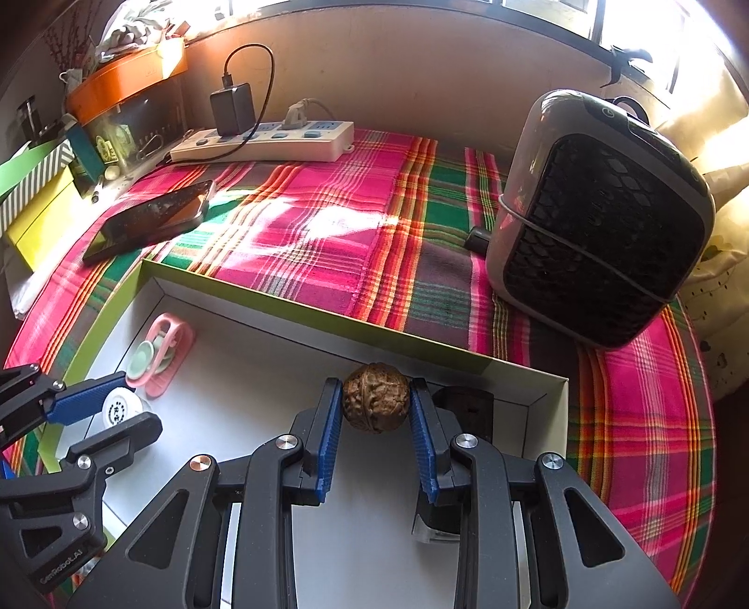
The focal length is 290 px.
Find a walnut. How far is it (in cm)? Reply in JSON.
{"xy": [375, 394], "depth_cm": 10.7}
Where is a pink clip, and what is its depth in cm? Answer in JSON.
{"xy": [180, 337], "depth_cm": 13.1}
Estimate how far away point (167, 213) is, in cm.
20.5
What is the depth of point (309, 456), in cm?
7.3
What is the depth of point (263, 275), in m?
0.17
